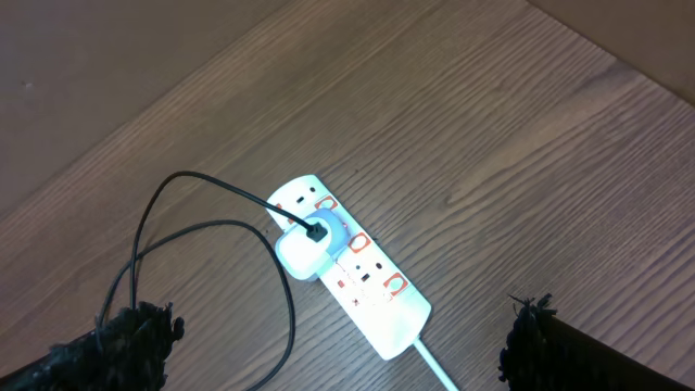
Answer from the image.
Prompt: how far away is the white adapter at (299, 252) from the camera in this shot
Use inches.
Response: 12.8 inches

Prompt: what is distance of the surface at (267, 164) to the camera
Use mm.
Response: 434 millimeters

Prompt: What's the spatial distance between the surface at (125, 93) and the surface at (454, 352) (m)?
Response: 0.512 meters

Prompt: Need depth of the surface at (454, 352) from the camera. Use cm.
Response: 32.8 centimeters

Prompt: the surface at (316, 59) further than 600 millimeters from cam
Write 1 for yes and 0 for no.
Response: 0

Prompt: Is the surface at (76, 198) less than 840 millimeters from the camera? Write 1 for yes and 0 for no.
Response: 1

